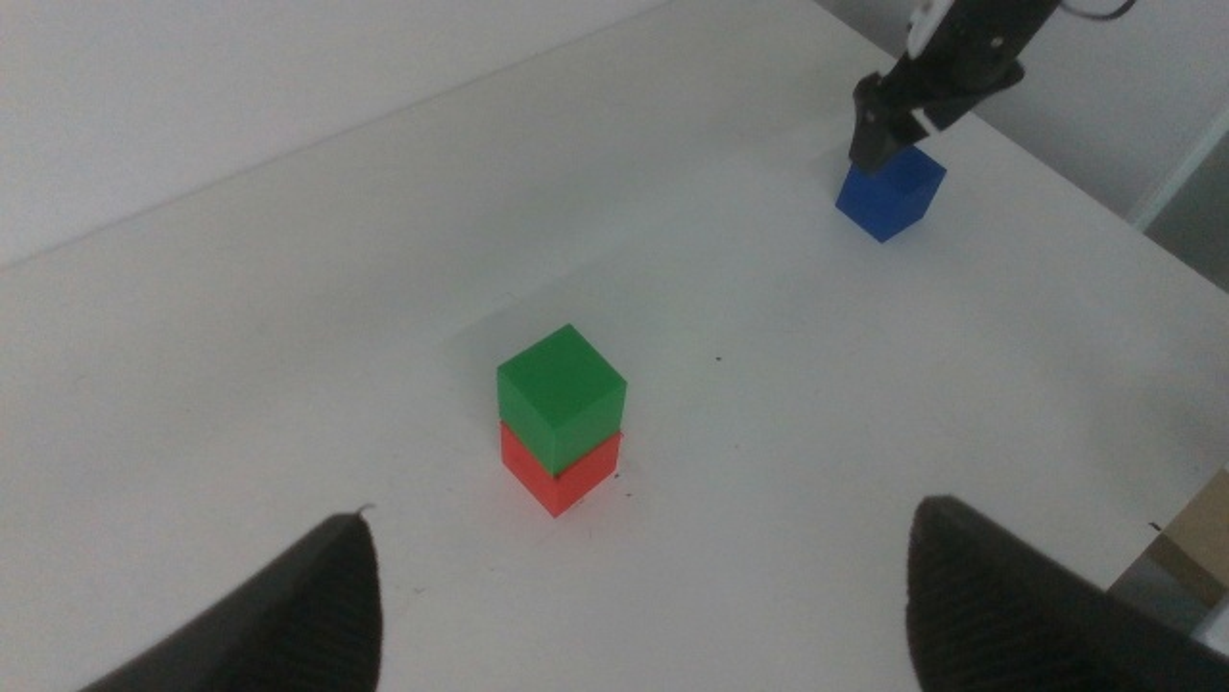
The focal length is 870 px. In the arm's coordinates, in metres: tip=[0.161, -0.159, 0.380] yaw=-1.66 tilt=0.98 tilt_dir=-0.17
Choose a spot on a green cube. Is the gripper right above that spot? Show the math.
Green cube: pixel (561, 385)
Spot straight below the gripper: below the image
Gap right in the image ≈ -0.002 m
Gap up in the image ≈ 0.200 m
Image right, in the arm's axes = (cos(yaw), sin(yaw)) = (cos(-1.66), sin(-1.66)) = (-0.089, -0.996)
Image up, in the arm's axes = (-sin(yaw), cos(yaw)) = (0.996, -0.089)
Move = gap right × image right + gap up × image up = -0.002 × (-0.089, -0.996) + 0.200 × (0.996, -0.089) = (0.199, -0.016) m
Target = tip + move = (0.161, -0.159) + (0.199, -0.016) = (0.360, -0.175) m
Distance to move = √(0.199² + (-0.016)²) = 0.200 m
Lined up (within 0.02 m)? 0.200 ≥ 0.02, so no
